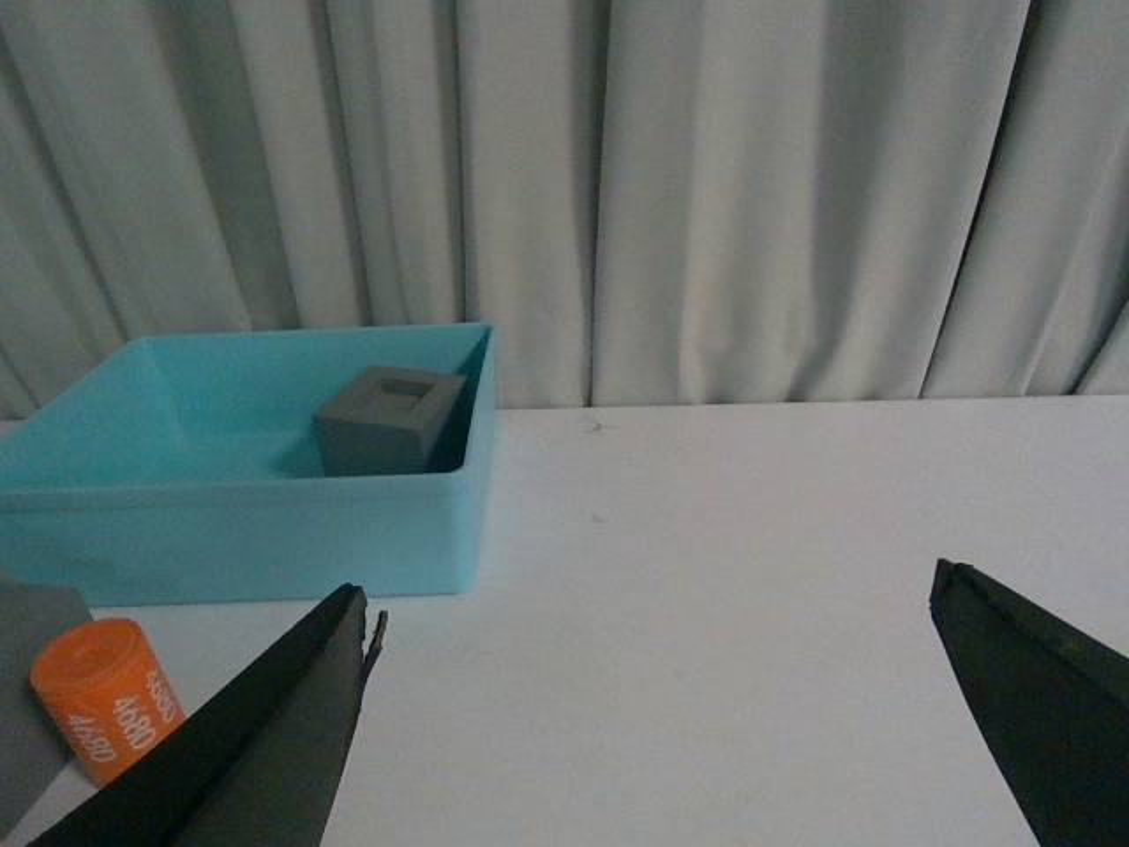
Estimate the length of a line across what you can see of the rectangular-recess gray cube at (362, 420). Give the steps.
True size ~ 9.7 cm
Edge pixels: (314, 420), (447, 420)
Apparent size = 447 - 314 = 133 px
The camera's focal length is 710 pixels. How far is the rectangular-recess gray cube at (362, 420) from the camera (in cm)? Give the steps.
Depth = focal length * true size / apparent size = 710 * 9.7 / 133 = 51.8 cm
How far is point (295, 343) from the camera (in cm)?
61.9
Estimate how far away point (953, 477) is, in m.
0.581
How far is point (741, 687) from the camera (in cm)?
40.7
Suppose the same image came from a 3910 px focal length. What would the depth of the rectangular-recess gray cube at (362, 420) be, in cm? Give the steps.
Depth = focal length * true size / apparent size = 3910 * 9.7 / 133 = 285.2 cm
